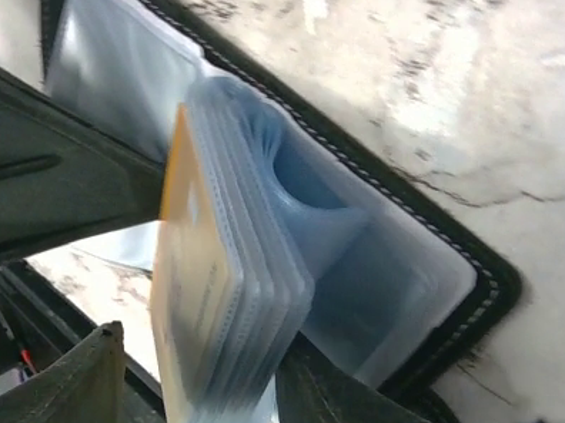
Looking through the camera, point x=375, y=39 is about 11.2 cm away.
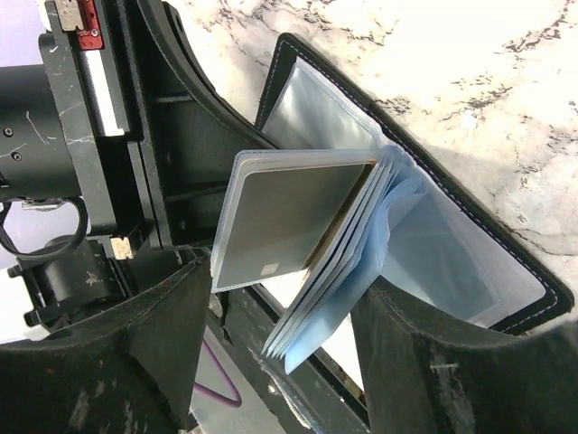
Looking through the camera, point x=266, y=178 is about 12.1 cm away.
